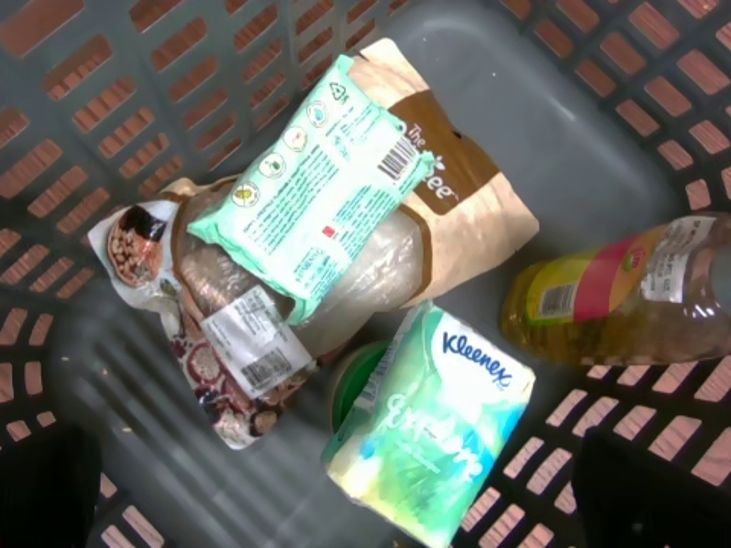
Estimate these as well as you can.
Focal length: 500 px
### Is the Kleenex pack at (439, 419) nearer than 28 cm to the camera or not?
Yes.

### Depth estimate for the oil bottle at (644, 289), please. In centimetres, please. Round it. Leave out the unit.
19

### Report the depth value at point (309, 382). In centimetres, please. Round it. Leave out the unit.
28

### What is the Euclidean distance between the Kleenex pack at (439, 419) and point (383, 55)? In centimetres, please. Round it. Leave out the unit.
23

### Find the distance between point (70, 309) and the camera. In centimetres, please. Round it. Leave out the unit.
26

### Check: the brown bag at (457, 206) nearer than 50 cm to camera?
Yes.

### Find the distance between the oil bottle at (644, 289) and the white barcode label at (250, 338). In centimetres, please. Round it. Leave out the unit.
17

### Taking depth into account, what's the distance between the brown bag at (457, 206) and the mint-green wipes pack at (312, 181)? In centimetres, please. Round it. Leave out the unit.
9

